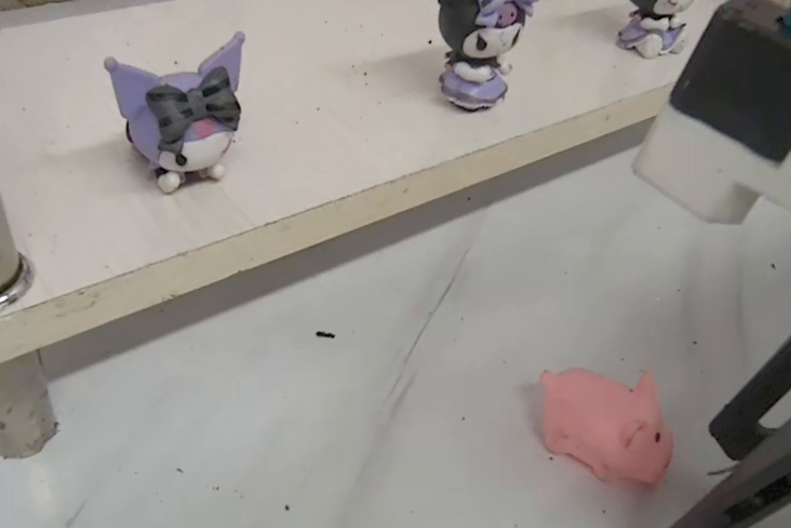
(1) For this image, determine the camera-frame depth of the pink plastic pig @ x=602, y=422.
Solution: 254 millimetres
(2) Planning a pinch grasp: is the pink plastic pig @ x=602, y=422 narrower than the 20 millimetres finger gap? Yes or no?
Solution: No
